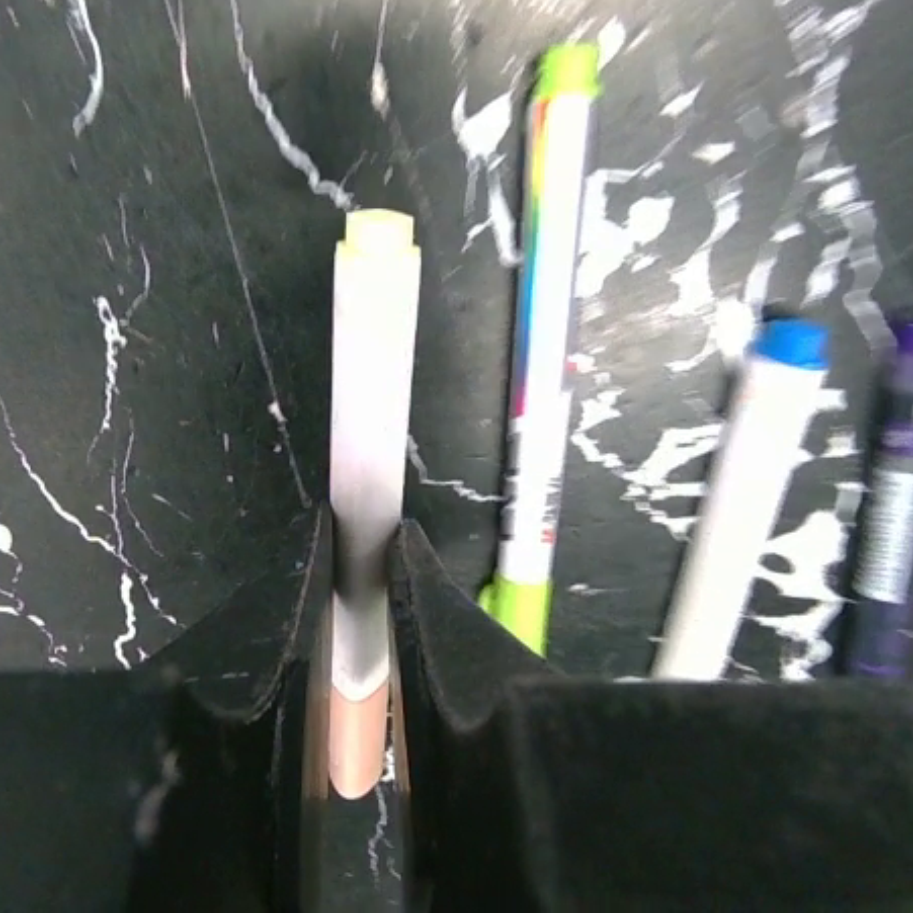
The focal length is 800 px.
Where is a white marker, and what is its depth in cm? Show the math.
Position in the image: (776, 405)
Edge pixels: (709, 492), (779, 513)
Apparent size = √((779 - 709)² + (513 - 492)²) = 73 px
Real size ≈ 1.4 cm
Depth = focal length × real size / apparent size = 800 × 1.4 / 73 = 15.3 cm
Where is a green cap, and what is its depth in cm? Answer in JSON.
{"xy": [569, 67], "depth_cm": 12.7}
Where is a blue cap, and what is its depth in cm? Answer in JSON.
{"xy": [788, 341], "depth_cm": 14.4}
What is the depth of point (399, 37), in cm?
13.3
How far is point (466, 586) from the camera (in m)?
0.175
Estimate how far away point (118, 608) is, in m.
0.179
